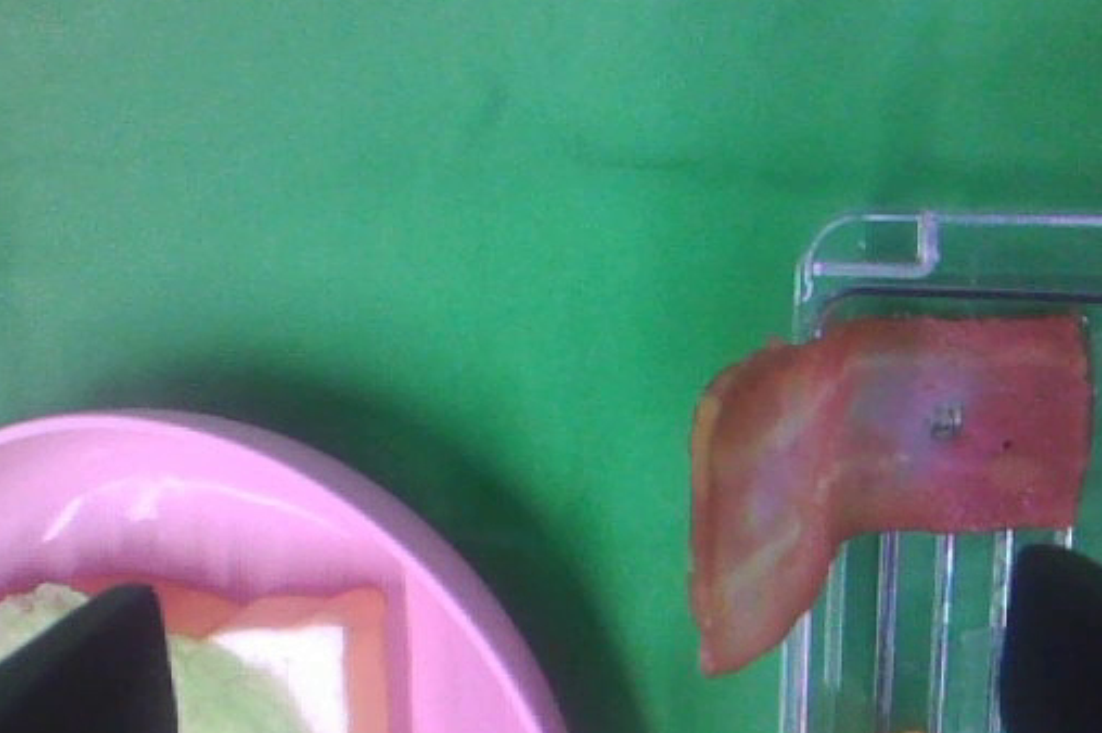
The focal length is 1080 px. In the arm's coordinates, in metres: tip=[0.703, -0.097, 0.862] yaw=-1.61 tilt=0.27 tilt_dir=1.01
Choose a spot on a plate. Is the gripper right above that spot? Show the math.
Plate: at (215, 504)
Spot straight below the gripper: (687, 375)
Error right in the image: about -0.116 m
Error up in the image: about -0.041 m
Image right, in the arm's axes = (cos(yaw), sin(yaw)) = (cos(-1.61), sin(-1.61)) = (-0.039, -0.999)
Image up, in the arm's axes = (-sin(yaw), cos(yaw)) = (0.999, -0.039)
Move = error right * image right + error up * image up = -0.116 * (-0.039, -0.999) + (-0.041) * (0.999, -0.039) = (-0.036, 0.117) m
Target = tip + move = (0.703, -0.097) + (-0.036, 0.117) = (0.667, 0.020) m
Distance to move = sqrt((-0.036)^2 + 0.117^2) = 0.122 m
Lined up (within 0.02 m)? 0.122 >= 0.02, so no
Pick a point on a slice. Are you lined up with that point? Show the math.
Slice: at (892, 423)
Spot straight below the gripper: (687, 375)
Error right in the image: about 0.043 m
Error up in the image: about -0.003 m
Image right, in the arm's axes = (cos(yaw), sin(yaw)) = (cos(-1.61), sin(-1.61)) = (-0.039, -0.999)
Image up, in the arm's axes = (-sin(yaw), cos(yaw)) = (0.999, -0.039)
Move = error right * image right + error up * image up = 0.043 * (-0.039, -0.999) + (-0.003) * (0.999, -0.039) = (-0.005, -0.043) m
Target = tip + move = (0.703, -0.097) + (-0.005, -0.043) = (0.698, -0.140) m
Distance to move = sqrt((-0.005)^2 + (-0.043)^2) = 0.043 m
Lined up (within 0.02 m)? 0.043 >= 0.02, so no
